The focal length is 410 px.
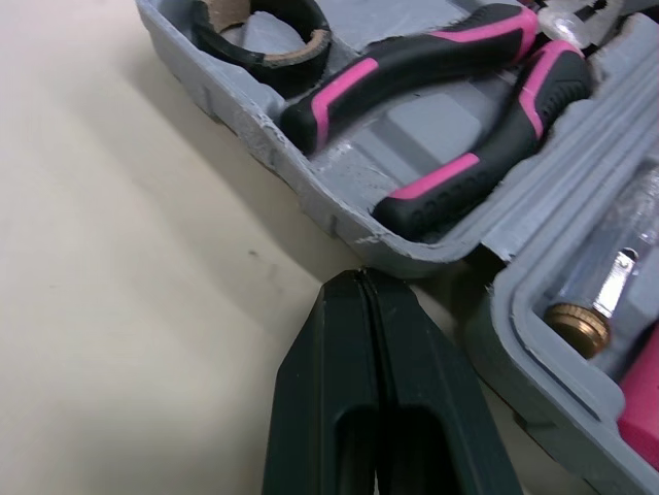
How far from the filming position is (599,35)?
0.137m

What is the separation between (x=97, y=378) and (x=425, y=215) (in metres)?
0.077

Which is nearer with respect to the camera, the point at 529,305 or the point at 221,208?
the point at 529,305

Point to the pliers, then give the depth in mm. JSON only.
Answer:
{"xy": [411, 56], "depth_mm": 108}

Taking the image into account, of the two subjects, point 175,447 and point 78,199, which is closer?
point 175,447

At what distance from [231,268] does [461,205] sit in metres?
0.056

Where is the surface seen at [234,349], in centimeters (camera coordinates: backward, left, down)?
(-8.9, 2.1, 2.3)

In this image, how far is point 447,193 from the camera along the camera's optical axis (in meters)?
0.092

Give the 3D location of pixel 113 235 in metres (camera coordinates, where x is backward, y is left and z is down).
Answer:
(-0.098, 0.052, -0.002)

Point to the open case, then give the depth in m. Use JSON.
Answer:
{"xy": [263, 123], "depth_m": 0.089}

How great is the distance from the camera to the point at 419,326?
0.068m

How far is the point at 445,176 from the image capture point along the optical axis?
3.68 inches

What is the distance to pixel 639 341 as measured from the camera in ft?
0.301

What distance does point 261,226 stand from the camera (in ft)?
0.339

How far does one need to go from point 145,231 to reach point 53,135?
4.0 centimetres

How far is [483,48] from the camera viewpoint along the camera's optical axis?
0.381 feet

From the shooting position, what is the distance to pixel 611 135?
4.27 inches

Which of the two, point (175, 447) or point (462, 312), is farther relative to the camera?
point (462, 312)

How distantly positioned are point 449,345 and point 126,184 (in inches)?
3.46
